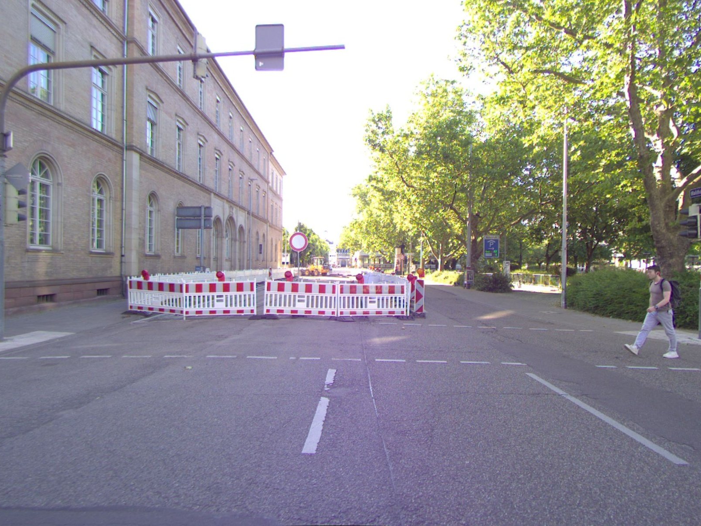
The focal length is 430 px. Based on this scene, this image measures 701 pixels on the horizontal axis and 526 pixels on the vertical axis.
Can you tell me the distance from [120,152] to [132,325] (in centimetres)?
979

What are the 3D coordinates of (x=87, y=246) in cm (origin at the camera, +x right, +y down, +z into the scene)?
(-930, -57, 1500)

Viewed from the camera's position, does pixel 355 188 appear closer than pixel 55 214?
No

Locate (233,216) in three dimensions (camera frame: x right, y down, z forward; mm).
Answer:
(-9155, -3500, 33378)

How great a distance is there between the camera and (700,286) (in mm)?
10674

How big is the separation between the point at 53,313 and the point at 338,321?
7.88 meters

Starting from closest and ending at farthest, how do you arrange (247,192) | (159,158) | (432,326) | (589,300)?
(432,326) < (589,300) < (159,158) < (247,192)

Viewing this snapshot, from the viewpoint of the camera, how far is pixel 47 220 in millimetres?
13309

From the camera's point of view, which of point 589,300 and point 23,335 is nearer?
point 23,335

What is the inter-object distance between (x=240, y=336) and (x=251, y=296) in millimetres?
11861

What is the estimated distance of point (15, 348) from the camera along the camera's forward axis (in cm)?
753

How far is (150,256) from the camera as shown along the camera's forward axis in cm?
1932

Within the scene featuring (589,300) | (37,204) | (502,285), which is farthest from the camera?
(502,285)

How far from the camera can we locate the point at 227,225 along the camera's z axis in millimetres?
33383

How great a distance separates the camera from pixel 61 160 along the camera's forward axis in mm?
13540

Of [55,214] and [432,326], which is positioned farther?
[55,214]

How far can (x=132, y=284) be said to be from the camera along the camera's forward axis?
1288 centimetres

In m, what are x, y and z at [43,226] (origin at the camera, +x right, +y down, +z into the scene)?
(-9.74, -1.10, 13.39)

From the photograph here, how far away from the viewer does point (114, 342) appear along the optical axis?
8.13 m

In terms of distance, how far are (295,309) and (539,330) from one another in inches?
255

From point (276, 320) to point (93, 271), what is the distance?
8.62 metres

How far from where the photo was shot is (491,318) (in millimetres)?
13337

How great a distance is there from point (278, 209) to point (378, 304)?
44.6m
